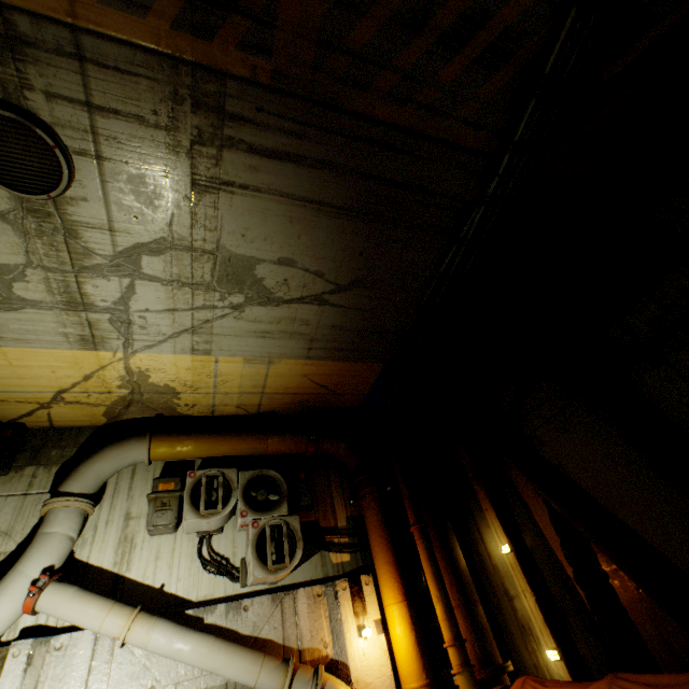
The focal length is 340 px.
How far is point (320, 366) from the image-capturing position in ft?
21.0

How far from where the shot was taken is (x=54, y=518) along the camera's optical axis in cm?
479

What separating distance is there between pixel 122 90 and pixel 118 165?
0.66m

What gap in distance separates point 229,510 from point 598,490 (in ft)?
17.6

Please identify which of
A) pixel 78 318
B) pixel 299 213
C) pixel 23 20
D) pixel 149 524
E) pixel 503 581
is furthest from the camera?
pixel 503 581

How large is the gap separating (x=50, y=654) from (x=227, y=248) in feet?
17.7

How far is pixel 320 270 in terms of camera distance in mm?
4824

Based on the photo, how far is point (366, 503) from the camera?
20.9ft

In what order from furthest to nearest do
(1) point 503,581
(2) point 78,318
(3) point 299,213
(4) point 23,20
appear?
(1) point 503,581 > (2) point 78,318 > (3) point 299,213 > (4) point 23,20

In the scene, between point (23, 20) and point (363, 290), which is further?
point (363, 290)

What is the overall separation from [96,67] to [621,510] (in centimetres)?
718

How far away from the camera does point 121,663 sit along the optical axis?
4.30m

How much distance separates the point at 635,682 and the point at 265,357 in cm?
566

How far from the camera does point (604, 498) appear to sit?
448 cm

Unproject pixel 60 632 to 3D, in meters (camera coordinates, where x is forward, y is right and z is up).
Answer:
(4.54, -3.73, -3.79)

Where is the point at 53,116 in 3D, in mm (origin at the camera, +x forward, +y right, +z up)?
(3045, -2574, 2013)

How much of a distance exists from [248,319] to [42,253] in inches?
96.3

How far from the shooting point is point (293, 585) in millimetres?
5645

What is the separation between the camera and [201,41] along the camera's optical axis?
288 centimetres

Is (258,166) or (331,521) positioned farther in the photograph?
(331,521)

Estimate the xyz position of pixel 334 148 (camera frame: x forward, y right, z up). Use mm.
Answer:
(3691, -110, 2105)

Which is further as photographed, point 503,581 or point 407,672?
point 503,581

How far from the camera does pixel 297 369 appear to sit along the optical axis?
20.8ft
